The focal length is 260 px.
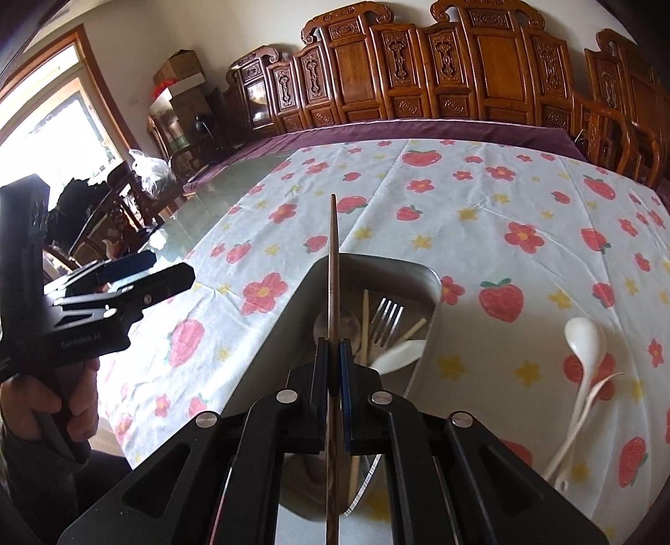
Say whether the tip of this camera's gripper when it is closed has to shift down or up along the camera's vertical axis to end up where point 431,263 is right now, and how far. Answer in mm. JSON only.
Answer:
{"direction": "up", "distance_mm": 58}

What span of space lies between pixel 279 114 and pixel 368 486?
1.72 meters

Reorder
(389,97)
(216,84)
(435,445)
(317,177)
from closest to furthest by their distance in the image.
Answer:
(435,445)
(317,177)
(389,97)
(216,84)

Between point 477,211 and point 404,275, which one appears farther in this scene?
point 477,211

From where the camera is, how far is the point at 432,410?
7.01 inches

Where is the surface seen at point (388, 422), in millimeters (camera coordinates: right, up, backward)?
(17, -42, -69)

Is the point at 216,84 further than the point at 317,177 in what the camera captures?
Yes

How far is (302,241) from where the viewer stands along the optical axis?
14.67 inches

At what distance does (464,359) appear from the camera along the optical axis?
7.73 inches

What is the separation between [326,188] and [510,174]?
34.2 centimetres

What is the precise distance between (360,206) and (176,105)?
5.973 feet

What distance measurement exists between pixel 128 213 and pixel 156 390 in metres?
1.29

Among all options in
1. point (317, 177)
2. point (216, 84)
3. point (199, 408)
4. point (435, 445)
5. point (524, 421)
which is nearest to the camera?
point (435, 445)

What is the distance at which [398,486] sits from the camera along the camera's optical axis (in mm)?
46

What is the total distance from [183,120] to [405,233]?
6.172 feet

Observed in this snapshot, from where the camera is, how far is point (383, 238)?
0.32 m

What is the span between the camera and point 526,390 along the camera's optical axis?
156 millimetres

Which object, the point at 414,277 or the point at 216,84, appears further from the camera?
the point at 216,84

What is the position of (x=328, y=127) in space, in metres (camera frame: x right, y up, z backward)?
(-0.029, 0.817, -1.183)

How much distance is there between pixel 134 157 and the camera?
134.1 cm

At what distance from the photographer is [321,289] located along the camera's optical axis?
0.26 meters

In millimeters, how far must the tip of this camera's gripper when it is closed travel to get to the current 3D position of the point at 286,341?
109

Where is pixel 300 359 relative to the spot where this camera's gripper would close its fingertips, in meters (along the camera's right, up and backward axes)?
(-0.034, -0.039, -0.115)

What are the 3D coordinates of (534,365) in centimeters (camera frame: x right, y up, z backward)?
(17.5, -7.1, -16.6)

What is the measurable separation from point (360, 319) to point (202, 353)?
204mm

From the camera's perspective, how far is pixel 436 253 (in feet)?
0.92

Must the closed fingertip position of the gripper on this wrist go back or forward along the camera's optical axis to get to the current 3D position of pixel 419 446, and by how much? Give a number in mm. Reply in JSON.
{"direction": "back", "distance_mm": 73}
